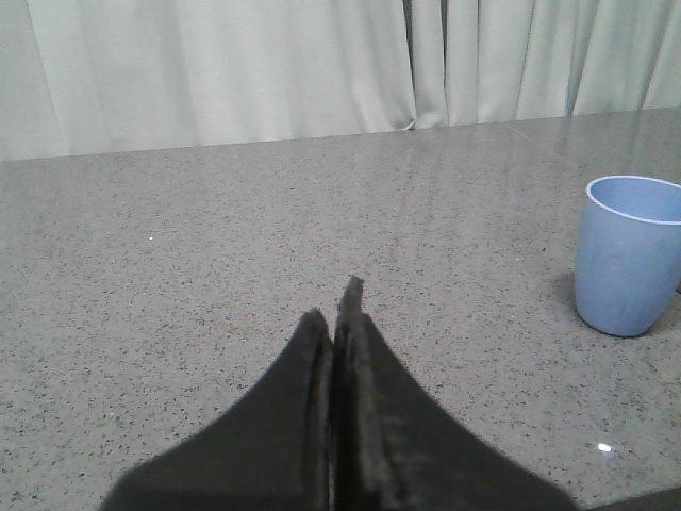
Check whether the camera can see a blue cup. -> yes
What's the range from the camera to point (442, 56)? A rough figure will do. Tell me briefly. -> The depth is 81 cm.
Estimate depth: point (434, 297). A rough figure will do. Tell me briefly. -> It's 45 cm away.
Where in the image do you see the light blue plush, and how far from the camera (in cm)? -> I can't answer that: there isn't a light blue plush in the photo.
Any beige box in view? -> no
